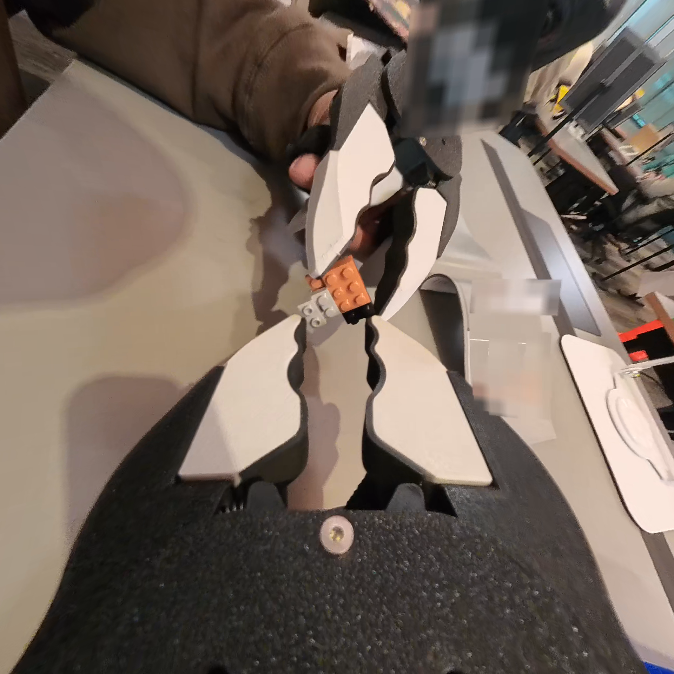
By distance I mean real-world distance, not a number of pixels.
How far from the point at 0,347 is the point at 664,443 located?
67.6 cm

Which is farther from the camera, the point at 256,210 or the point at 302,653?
the point at 256,210

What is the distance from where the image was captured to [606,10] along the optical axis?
4.44 inches

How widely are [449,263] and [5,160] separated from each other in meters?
0.350

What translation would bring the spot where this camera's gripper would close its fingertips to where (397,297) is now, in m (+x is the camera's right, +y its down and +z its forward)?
(0.032, -0.012, 0.001)

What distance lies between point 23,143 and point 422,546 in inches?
11.49

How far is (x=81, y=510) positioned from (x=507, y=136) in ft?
8.854

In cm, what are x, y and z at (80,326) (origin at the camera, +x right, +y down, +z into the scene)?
(-13.6, -0.5, 15.0)

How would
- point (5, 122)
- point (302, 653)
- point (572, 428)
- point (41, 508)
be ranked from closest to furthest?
1. point (302, 653)
2. point (41, 508)
3. point (5, 122)
4. point (572, 428)

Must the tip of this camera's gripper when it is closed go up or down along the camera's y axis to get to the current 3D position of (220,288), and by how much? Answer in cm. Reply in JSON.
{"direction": "up", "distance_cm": 2.6}

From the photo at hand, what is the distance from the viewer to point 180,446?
68 mm

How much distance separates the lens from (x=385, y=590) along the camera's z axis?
0.144ft

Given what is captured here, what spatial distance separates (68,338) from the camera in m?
0.146

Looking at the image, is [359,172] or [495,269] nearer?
[359,172]

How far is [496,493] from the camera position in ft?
0.201

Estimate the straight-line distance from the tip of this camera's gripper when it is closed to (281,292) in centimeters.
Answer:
8.7

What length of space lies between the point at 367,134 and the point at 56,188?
19.2cm

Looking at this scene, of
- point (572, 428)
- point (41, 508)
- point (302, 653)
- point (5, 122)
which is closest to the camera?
point (302, 653)

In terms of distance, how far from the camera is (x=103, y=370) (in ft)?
0.482

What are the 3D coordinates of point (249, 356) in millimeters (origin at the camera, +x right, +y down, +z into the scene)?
(-31, 7, 99)

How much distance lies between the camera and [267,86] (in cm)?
22.1

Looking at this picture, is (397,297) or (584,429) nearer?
(397,297)

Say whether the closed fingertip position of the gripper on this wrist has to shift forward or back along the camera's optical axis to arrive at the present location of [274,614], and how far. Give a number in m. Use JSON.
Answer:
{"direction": "back", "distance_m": 0.103}

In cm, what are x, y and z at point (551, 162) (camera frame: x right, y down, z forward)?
(313.6, -255.1, 413.8)

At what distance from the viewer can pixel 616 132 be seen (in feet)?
12.026

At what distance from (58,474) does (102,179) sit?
182 mm

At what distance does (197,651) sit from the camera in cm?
3.8
